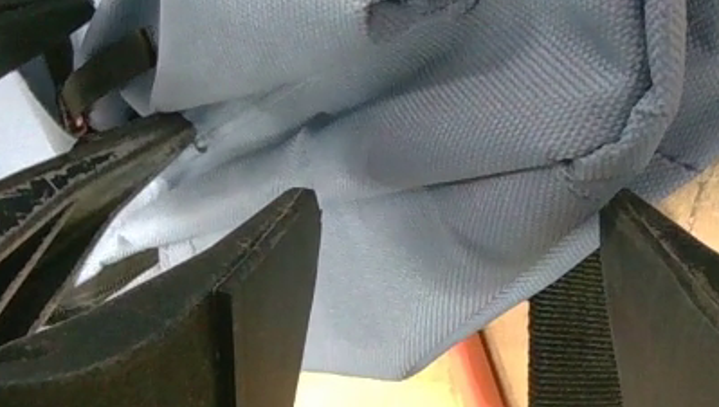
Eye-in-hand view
[request] Say the depth of the spot at 402,134.
[reply] From the look of it, the spot at 402,134 is 0.148 meters from the camera.
[request] What distance is the spot at 63,258 from the camera at?
[reply] The camera depth at the spot at 63,258 is 0.188 meters.
[request] Need the closer of the spot at 188,287 and the spot at 388,157 to the camera.
[reply] Of the spot at 188,287 and the spot at 388,157, the one in front from the camera's view is the spot at 188,287.
[request] Say the depth of the spot at 181,375.
[reply] Along the camera's viewing axis, the spot at 181,375 is 0.083 meters out.
[request] The spot at 56,208 is how far from the camera?
[reply] The distance from the camera to the spot at 56,208 is 0.170 meters.
